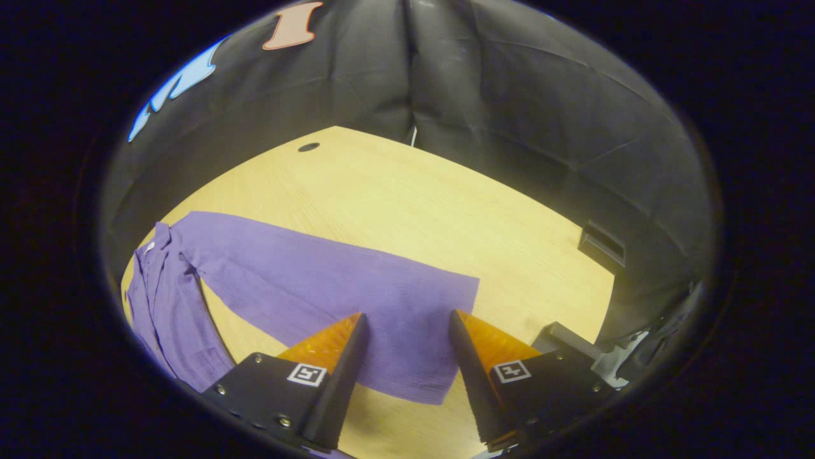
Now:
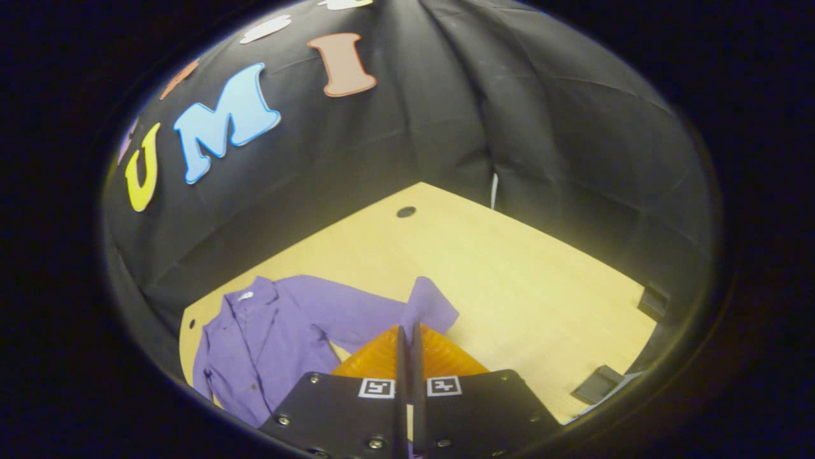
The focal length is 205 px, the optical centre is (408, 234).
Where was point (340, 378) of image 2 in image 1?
on the gripper
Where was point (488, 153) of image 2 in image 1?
[408, 102]
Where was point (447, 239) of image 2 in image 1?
[335, 168]
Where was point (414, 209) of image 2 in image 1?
[317, 145]
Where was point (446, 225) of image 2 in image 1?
[338, 158]
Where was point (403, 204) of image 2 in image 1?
[309, 142]
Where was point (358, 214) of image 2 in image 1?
[262, 158]
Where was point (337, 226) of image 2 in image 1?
[240, 170]
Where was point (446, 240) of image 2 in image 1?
[333, 169]
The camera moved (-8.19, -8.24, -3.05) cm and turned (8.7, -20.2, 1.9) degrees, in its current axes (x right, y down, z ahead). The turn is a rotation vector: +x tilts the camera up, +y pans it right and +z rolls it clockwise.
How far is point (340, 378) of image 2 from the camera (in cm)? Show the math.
Match in image 1: it moves with the camera, so can't triangulate
Estimated depth ≈ 6.4 cm
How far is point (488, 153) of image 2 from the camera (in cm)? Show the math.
Match in image 1: (408, 102)
Lens distortion: too large to triangulate
Estimated depth ≈ 58.8 cm
